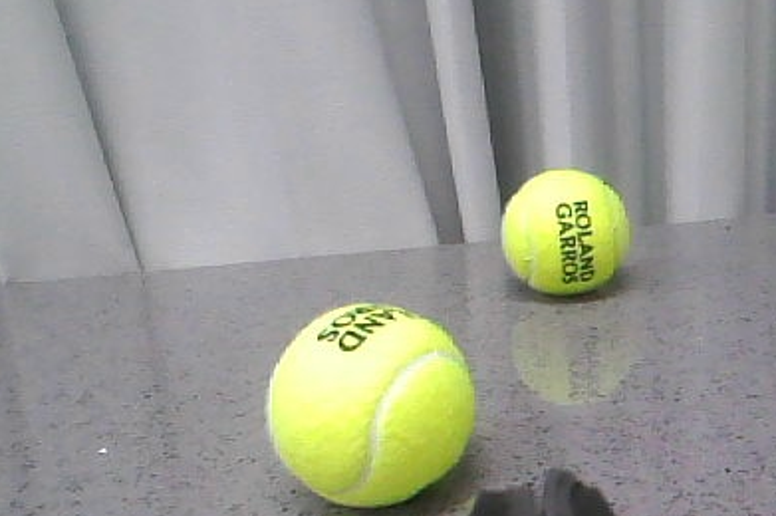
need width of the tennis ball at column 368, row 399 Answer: 6.7 centimetres.
